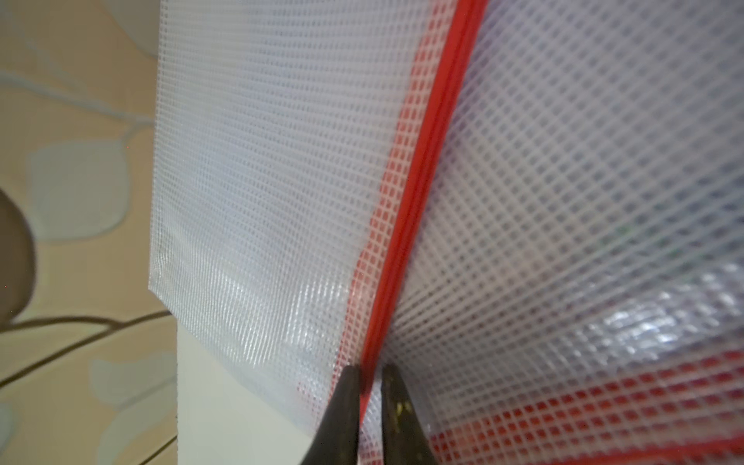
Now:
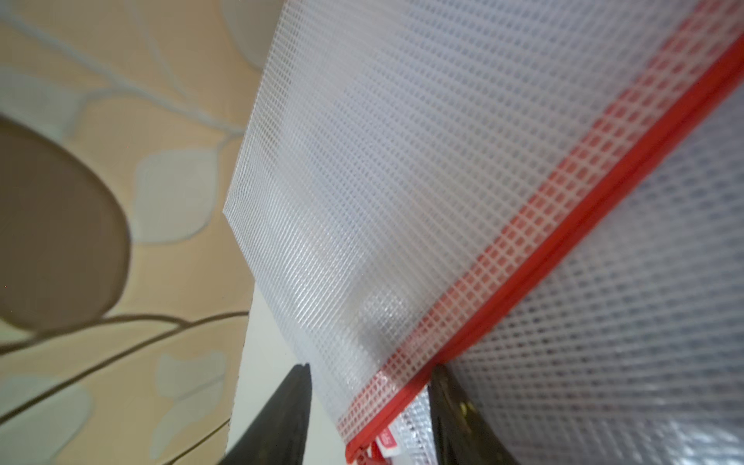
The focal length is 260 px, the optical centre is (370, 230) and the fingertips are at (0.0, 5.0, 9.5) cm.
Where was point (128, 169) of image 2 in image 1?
[17, 164]
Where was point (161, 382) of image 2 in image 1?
[99, 388]
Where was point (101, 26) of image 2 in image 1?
out of view
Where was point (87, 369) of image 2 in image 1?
[3, 380]
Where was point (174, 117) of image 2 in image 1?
[65, 108]
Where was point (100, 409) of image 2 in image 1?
[27, 423]
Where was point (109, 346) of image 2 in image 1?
[26, 353]
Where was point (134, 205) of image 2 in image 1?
[30, 201]
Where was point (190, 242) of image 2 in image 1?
[106, 238]
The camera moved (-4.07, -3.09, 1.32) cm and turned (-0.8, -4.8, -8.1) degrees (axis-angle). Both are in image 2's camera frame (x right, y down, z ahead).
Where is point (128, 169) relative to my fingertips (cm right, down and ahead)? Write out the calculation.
In image 1: (17, 164)
Lens distortion: small
Corrected for the turn = (17, 164) rotated by (0.8, 4.8, 8.1) degrees = (83, 124)
Shift in x = 83 − 128 = -45 px
Pixels from centre = 83 − 370 = -287 px
Depth = (focal length × move right − pixels from centre × move ahead) / shift = (260 × (-4.07) − (-287) × 1.32) / (-45) = (-1058.2 − (-378.84)) / (-45) = -679.36 / (-45) = 15.1 cm
Right of the camera = (x − centre x) × depth / focal length = (128 − 370) × 15.1 / 260 = -14.1 cm
Down from the camera = (y − centre y) × depth / focal length = (169 − 230) × 15.1 / 260 = -3.5 cm
From the fingertips = (right, down, depth) − fingertips = (-14.1, -3.5, 15.1) − (0.0, 5.0, 9.5) = (-14.1, -8.5, 5.6) cm
If I closed now, would that point be between the fingertips? no
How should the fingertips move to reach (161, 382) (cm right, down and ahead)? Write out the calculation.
In image 1: (99, 388)
Lens distortion: small
Corrected for the turn = (99, 388) rotated by (0.8, 4.8, 8.1) degrees = (126, 336)
Shift in y = 336 − 382 = -46 px
Pixels from centre = 336 − 230 = 106 px
Depth = (focal length × move down − pixels from centre × move ahead) / shift = (260 × (-3.09) − 106 × 1.32) / (-46) = (-803.4 − 139.92) / (-46) = -943.32 / (-46) = 20.5 cm
Right of the camera ≈ -16.5 cm
Down from the camera ≈ 11.2 cm
From the fingertips = (right, down, depth) − fingertips = (-16.5, 11.2, 20.5) − (0.0, 5.0, 9.5) = (-16.5, 6.2, 11.0) cm
If I closed now, would that point be between the fingertips? no
